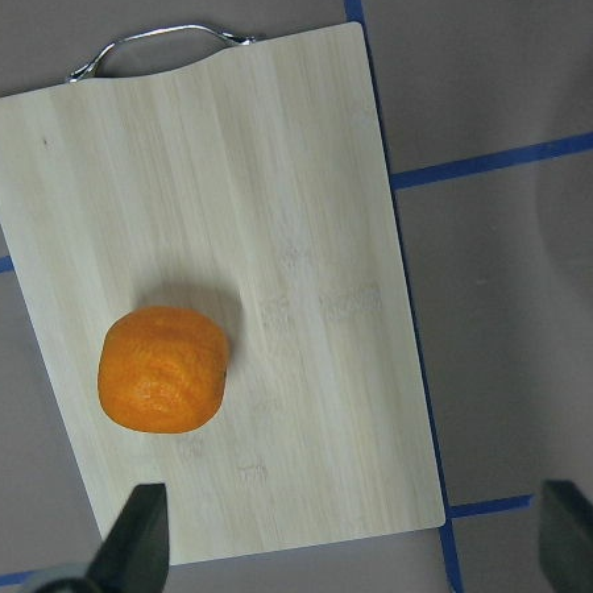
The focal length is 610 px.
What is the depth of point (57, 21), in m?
0.356
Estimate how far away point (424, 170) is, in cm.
37.0
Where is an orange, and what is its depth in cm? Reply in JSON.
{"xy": [164, 355], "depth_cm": 32.9}
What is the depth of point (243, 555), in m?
0.437
